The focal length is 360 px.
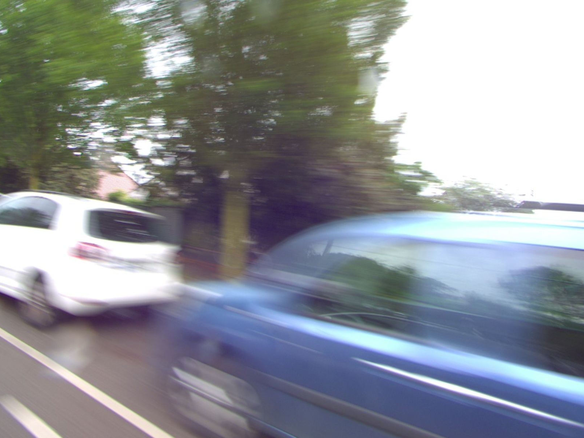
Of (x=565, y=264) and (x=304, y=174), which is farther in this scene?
(x=304, y=174)

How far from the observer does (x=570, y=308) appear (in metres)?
1.61

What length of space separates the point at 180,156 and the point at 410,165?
5.63m

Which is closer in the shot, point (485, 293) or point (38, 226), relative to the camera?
point (485, 293)

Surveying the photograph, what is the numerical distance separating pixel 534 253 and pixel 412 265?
1.86 feet

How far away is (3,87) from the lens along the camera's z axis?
7859 millimetres

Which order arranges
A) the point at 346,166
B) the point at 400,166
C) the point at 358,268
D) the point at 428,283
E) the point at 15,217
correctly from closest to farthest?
the point at 428,283
the point at 358,268
the point at 15,217
the point at 346,166
the point at 400,166

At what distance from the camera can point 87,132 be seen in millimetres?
9701

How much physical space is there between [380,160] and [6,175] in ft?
65.5

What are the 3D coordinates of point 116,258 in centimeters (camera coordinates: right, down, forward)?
(-214, 47, 431)

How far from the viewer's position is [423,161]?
8.80m

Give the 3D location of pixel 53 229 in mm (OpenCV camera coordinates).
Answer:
(-2885, 120, 4259)

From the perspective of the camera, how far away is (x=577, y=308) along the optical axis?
5.24ft

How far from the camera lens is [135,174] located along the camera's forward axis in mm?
11867

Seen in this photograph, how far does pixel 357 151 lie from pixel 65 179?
14845 mm

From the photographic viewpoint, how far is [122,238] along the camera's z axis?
4.46 metres

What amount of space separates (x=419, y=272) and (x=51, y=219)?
14.0ft

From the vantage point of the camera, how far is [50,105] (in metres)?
9.10

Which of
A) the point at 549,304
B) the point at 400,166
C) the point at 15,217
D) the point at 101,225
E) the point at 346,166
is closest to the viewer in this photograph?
the point at 549,304

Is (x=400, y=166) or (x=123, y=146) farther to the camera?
(x=123, y=146)

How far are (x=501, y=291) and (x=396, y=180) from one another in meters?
7.08

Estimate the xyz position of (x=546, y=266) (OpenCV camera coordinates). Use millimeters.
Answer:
(1219, 218, 1759)

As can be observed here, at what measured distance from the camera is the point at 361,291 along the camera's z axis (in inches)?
145
